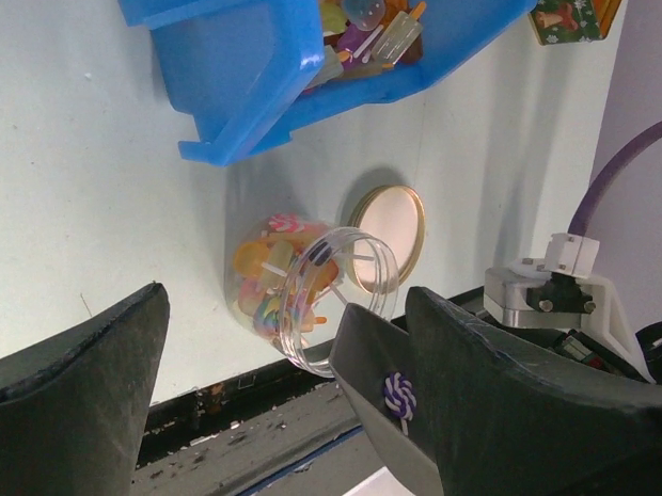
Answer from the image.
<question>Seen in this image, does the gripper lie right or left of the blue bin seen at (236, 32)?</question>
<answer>Right</answer>
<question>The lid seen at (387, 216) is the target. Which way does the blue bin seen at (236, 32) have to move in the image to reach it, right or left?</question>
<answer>Right</answer>
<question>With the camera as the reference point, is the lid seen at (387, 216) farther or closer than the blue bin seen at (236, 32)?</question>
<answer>Farther</answer>
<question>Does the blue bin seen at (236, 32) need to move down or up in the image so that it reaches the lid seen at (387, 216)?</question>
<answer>Down</answer>
